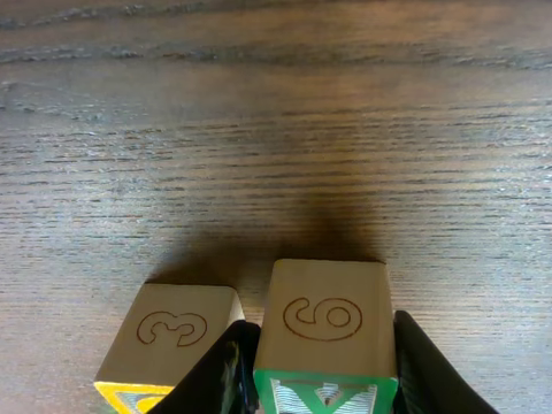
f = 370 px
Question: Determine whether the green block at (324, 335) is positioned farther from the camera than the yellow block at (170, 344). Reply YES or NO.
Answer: NO.

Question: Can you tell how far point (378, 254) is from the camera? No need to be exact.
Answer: 0.09 metres.

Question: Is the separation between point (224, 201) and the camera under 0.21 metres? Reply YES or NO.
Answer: YES.

